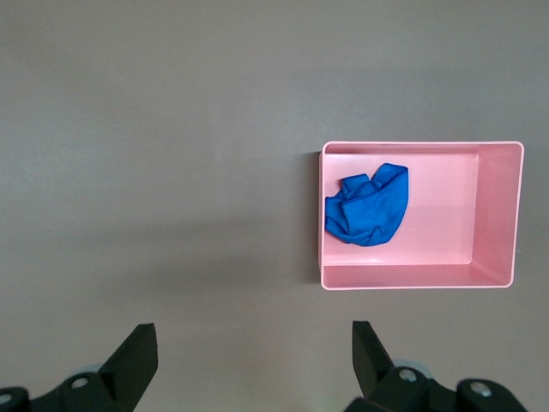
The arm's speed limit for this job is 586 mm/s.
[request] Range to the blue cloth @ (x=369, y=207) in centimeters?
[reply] 59.0 centimetres
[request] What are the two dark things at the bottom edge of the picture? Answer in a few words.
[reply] Black gripper fingers
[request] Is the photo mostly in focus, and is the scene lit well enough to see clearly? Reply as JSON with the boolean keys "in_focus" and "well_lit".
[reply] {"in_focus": true, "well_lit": true}
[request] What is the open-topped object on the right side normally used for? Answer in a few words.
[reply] Holding or storing things
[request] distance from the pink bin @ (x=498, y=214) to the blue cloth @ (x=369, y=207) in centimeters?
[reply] 22.3 centimetres
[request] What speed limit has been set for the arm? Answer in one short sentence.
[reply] The arm's speed limit is 586 mm/s.
